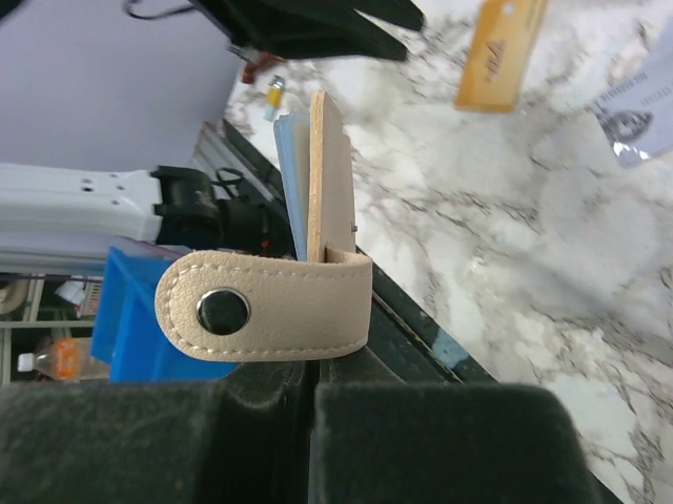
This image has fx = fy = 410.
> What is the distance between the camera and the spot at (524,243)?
The camera is 29.9 cm from the spot at (524,243).
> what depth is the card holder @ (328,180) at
I'd estimate 11.5 cm.
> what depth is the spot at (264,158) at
Approximately 57.8 cm.
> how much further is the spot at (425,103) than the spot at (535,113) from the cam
By about 7.6 cm.
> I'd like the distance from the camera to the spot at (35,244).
Depth: 65.6 cm.
